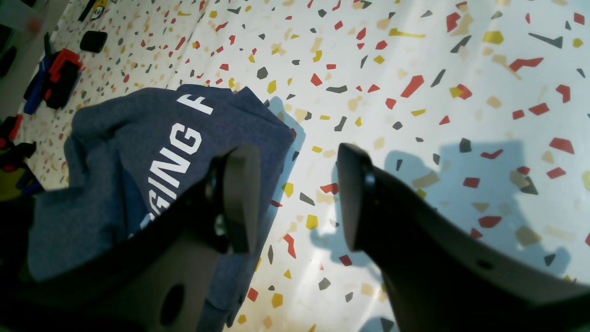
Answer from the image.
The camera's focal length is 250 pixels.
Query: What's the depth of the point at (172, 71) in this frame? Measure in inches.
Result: 13.4
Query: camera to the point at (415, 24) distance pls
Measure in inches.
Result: 8.7
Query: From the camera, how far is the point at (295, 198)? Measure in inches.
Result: 8.8
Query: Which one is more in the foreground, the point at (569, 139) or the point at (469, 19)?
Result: point at (569, 139)
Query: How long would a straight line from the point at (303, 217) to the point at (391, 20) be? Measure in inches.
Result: 7.7
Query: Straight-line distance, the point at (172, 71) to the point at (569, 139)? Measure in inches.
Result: 16.0
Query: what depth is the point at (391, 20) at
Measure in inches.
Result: 9.1
